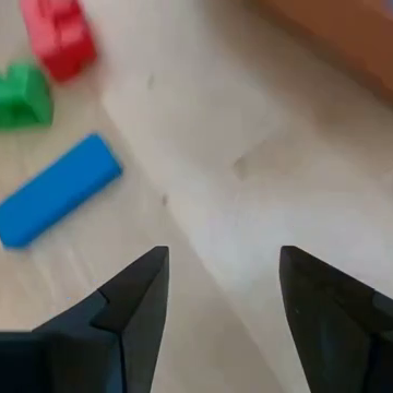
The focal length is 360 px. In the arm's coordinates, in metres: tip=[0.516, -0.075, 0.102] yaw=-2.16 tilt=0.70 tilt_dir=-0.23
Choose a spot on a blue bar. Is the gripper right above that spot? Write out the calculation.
Blue bar: at (56, 189)
Spot straight below the gripper: (258, 278)
Gap right in the image ~ -0.122 m
Gap up in the image ~ 0.055 m
Image right, in the arm's axes = (cos(yaw), sin(yaw)) = (cos(-2.16), sin(-2.16)) = (-0.556, -0.831)
Image up, in the arm's axes = (-sin(yaw), cos(yaw)) = (0.831, -0.556)
Move = gap right * image right + gap up * image up = -0.122 * (-0.556, -0.831) + 0.055 * (0.831, -0.556) = (0.114, 0.071) m
Goal = tip + move = (0.516, -0.075) + (0.114, 0.071) = (0.630, -0.004) m
Distance to move = sqrt(0.114**2 + 0.071**2) = 0.134 m
Lined up (within 0.02 m)? 0.134 >= 0.02, so no
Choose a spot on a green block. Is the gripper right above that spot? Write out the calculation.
Green block: at (4, 94)
Spot straight below the gripper: (258, 278)
Gap right in the image ~ -0.154 m
Gap up in the image ~ 0.117 m
Image right, in the arm's axes = (cos(yaw), sin(yaw)) = (cos(-2.16), sin(-2.16)) = (-0.556, -0.831)
Image up, in the arm's axes = (-sin(yaw), cos(yaw)) = (0.831, -0.556)
Move = gap right * image right + gap up * image up = -0.154 * (-0.556, -0.831) + 0.117 * (0.831, -0.556) = (0.183, 0.063) m
Goal = tip + move = (0.516, -0.075) + (0.183, 0.063) = (0.699, -0.012) m
Distance to move = sqrt(0.183**2 + 0.063**2) = 0.194 m
Lined up (within 0.02 m)? 0.194 >= 0.02, so no
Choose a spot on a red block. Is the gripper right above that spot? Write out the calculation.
Red block: at (60, 36)
Spot straight below the gripper: (258, 278)
Gap right in the image ~ -0.120 m
Gap up in the image ~ 0.158 m
Image right, in the arm's axes = (cos(yaw), sin(yaw)) = (cos(-2.16), sin(-2.16)) = (-0.556, -0.831)
Image up, in the arm's axes = (-sin(yaw), cos(yaw)) = (0.831, -0.556)
Move = gap right * image right + gap up * image up = -0.120 * (-0.556, -0.831) + 0.158 * (0.831, -0.556) = (0.198, 0.012) m
Goal = tip + move = (0.516, -0.075) + (0.198, 0.012) = (0.714, -0.063) m
Distance to move = sqrt(0.198**2 + 0.012**2) = 0.198 m
Lined up (within 0.02 m)? 0.198 >= 0.02, so no
